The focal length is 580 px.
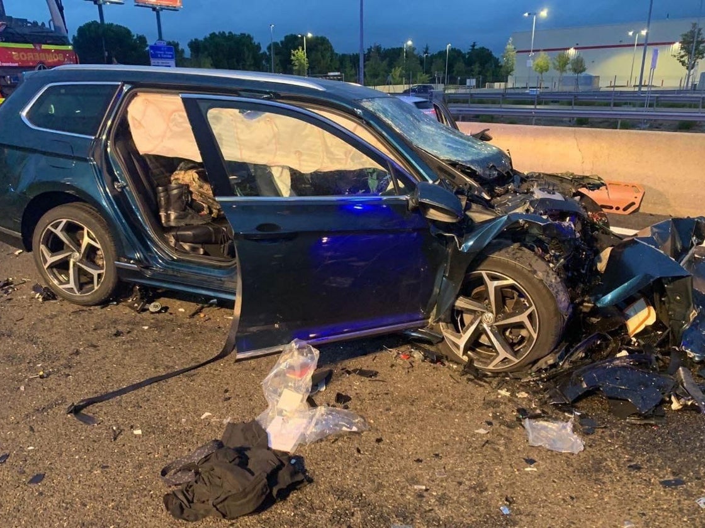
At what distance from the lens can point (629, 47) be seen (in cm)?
7085

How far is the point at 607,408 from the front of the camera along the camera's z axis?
3307 millimetres

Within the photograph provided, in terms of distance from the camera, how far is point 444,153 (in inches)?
165

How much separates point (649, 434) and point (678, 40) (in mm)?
80232

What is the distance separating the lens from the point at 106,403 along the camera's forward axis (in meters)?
3.33

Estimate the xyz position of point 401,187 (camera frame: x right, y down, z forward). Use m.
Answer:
(0.30, -0.46, 3.47)

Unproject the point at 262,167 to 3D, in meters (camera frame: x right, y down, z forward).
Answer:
(-0.55, -0.58, 3.48)

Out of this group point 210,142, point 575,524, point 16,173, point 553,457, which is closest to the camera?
point 575,524

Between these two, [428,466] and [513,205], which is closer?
[428,466]

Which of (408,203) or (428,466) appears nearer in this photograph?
(428,466)

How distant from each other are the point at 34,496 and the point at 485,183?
3317 mm

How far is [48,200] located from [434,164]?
9.81 ft

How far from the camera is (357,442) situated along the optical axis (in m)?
3.01

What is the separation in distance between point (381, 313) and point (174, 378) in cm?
136

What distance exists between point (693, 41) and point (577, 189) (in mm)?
51672

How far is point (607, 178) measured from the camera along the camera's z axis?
7925mm

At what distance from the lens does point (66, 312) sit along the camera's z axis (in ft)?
14.9

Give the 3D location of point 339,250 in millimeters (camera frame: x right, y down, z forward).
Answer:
(-75, -79, 3364)

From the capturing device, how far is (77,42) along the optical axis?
48.3m

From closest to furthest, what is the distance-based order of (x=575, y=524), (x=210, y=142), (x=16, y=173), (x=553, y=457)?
(x=575, y=524)
(x=553, y=457)
(x=210, y=142)
(x=16, y=173)

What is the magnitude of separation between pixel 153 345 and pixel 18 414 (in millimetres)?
1005

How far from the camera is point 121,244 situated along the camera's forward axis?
4.19m

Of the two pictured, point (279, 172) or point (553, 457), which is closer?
point (553, 457)
